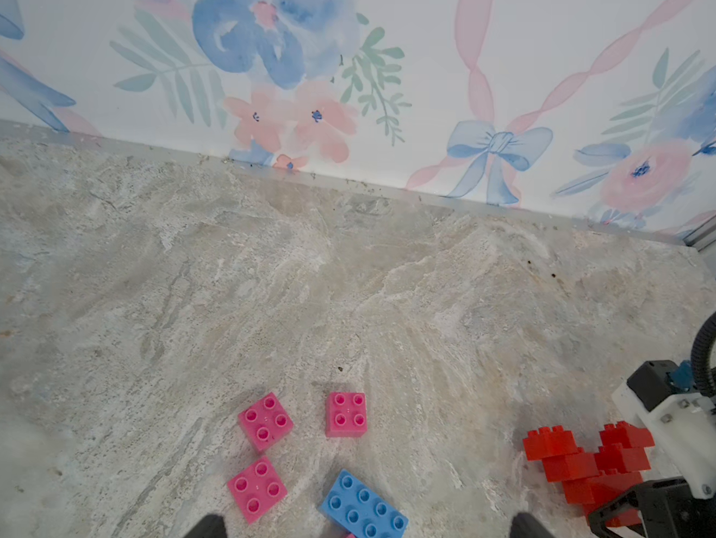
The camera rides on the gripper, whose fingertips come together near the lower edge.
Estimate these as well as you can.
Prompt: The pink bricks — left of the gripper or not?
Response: yes

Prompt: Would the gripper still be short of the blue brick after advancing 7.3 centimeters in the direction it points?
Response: yes

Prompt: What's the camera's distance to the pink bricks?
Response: The pink bricks lie at roughly 28.5 centimeters from the camera.

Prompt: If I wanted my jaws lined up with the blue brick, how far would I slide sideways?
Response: I need to move sideways to line up with the blue brick, and the move is 0.4 centimeters left.

